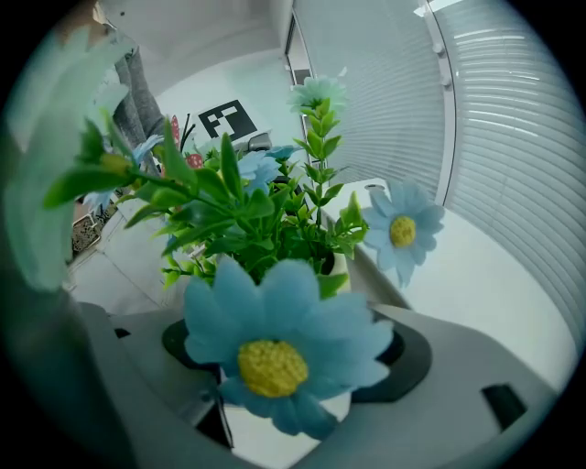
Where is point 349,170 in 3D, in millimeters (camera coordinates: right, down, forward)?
(395, -438, 898)

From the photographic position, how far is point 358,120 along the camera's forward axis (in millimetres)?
597

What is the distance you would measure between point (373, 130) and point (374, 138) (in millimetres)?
42

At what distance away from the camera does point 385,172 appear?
55.7 centimetres

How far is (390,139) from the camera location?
1.482ft

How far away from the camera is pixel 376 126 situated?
1.621 feet

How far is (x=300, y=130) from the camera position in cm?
181.1

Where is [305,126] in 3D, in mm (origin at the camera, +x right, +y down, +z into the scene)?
(176, -1582, 1780)

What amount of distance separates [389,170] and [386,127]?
19.2 centimetres

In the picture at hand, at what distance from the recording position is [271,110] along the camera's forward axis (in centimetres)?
161.7

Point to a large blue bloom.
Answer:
[279, 353]

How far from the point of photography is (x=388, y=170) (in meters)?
0.534

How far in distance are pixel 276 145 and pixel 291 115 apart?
0.501 m

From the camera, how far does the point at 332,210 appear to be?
1.026ft
